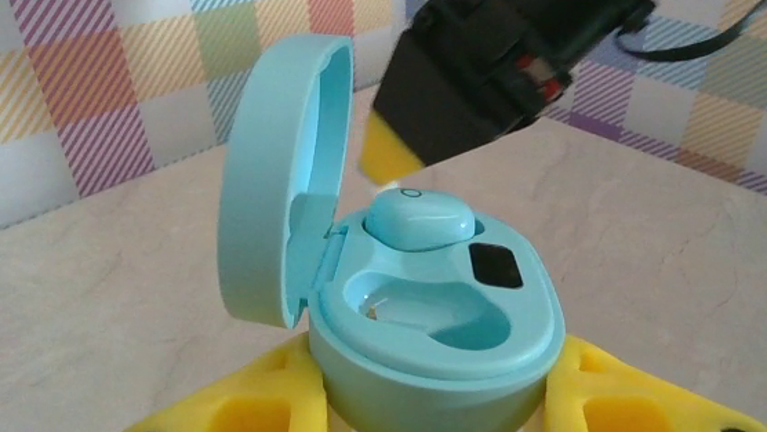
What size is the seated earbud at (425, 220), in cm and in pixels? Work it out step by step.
Actual size ≈ 2.1 cm
Edge pixels: (366, 220), (475, 220)
Apparent size = 475 − 366 = 109 px
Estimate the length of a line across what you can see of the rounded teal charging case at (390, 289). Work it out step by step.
Actual size ≈ 5.5 cm
Edge pixels: (236, 115), (515, 431)
Apparent size = √((515 − 236)² + (431 − 115)²) = 422 px
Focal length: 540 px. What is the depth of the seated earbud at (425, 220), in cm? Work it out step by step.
Distance = focal length × actual size / apparent size = 540 × 2.1 / 109 = 10.4 cm
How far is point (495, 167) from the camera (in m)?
0.69
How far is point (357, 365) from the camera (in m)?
0.07
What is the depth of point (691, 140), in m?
0.78
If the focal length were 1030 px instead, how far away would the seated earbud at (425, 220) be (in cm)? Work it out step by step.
Distance = focal length × actual size / apparent size = 1030 × 2.1 / 109 = 19.8 cm
